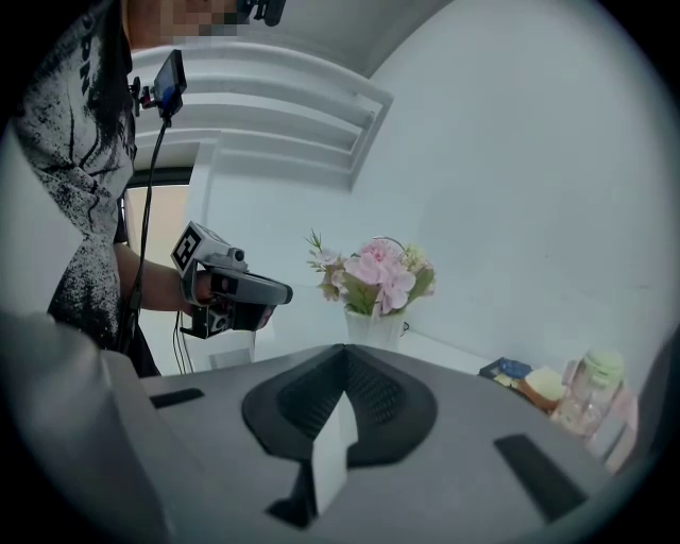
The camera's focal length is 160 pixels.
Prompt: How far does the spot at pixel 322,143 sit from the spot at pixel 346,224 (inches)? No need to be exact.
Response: 26 in or so.

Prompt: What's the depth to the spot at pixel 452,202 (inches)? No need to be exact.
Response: 19 in from the camera.

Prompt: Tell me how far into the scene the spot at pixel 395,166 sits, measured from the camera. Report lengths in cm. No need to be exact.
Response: 70 cm from the camera.

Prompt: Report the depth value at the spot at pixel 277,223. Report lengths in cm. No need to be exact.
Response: The camera is 91 cm from the spot at pixel 277,223.

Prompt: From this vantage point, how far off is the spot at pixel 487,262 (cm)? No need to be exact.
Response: 38 cm from the camera.

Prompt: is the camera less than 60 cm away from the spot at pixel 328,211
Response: nope

